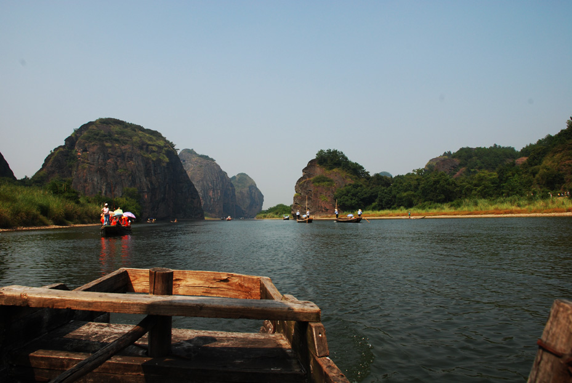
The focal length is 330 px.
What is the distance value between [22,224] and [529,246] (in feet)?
157

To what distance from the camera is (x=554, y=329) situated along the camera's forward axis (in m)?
1.37

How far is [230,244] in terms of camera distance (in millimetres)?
27484

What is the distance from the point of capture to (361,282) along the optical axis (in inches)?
443

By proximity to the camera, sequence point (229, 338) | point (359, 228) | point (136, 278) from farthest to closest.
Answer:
point (359, 228), point (136, 278), point (229, 338)

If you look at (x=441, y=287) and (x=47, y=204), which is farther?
(x=47, y=204)

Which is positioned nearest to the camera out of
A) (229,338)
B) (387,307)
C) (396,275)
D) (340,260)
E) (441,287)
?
(229,338)

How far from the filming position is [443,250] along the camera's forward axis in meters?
18.7

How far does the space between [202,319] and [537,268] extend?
12.3m

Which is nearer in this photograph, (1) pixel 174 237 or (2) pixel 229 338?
(2) pixel 229 338

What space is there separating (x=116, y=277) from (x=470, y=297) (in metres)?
8.82

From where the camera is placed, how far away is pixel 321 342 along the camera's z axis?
9.72ft

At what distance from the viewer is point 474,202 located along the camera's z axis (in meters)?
68.8

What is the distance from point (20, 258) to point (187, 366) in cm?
1788

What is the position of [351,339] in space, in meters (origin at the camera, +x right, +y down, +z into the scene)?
(1.29, 2.91, 6.46)

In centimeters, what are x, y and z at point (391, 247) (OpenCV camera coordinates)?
(678, 363, 2120)

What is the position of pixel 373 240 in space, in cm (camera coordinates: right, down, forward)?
(721, 404, 2714)

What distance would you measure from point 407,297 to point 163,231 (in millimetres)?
43198

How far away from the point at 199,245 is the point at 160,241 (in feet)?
17.3

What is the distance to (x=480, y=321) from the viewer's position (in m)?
7.17

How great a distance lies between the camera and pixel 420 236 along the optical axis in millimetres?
28453

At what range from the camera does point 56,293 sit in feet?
10.5

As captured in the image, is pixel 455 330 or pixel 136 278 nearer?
pixel 136 278
